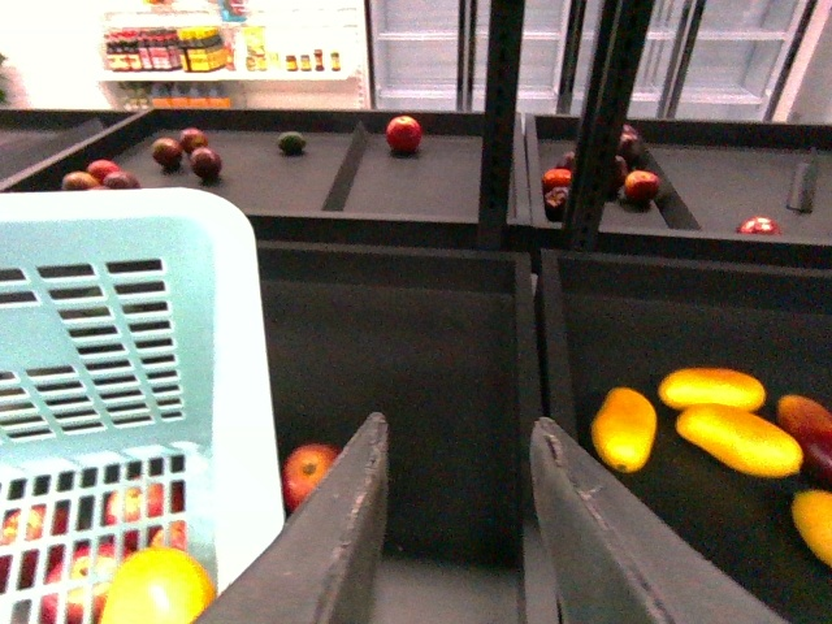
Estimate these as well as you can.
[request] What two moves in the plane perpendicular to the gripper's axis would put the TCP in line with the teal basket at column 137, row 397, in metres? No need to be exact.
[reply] left by 0.19 metres / down by 0.14 metres
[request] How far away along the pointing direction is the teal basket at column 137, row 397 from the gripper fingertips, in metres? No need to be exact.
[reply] 0.18 metres
